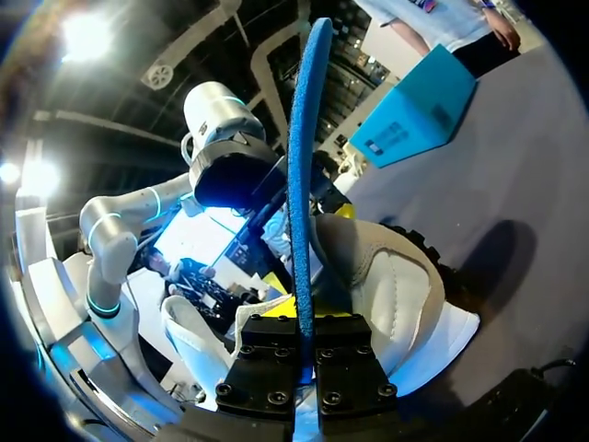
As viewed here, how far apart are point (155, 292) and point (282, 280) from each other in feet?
11.173

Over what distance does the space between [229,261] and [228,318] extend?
338.7 cm

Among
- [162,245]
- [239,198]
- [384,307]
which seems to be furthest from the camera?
[162,245]

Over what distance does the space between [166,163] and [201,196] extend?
6218 mm

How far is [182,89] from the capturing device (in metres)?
3.267

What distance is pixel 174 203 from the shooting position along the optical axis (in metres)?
0.530

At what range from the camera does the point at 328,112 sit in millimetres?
6982

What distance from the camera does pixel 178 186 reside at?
539 millimetres

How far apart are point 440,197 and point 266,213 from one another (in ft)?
0.725

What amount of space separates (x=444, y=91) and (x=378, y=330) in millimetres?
439

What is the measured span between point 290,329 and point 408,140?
43.2cm

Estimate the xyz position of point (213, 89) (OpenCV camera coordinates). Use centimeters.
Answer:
(-15.5, -22.4, 23.1)

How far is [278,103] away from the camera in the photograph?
6.272 meters

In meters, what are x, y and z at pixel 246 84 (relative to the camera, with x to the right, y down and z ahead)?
(-1.953, -4.528, 4.732)

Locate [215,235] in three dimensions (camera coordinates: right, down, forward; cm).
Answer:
(-90.3, 8.7, 176.1)

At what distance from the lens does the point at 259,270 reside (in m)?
0.214

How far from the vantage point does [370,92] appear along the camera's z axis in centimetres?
577.5

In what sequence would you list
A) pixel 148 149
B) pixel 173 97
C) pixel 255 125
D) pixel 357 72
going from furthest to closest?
1. pixel 357 72
2. pixel 148 149
3. pixel 173 97
4. pixel 255 125

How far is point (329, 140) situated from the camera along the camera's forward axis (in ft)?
23.652

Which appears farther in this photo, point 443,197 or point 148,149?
point 148,149

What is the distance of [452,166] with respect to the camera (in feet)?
0.714

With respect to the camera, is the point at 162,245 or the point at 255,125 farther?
the point at 162,245

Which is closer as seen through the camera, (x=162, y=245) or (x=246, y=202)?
(x=246, y=202)
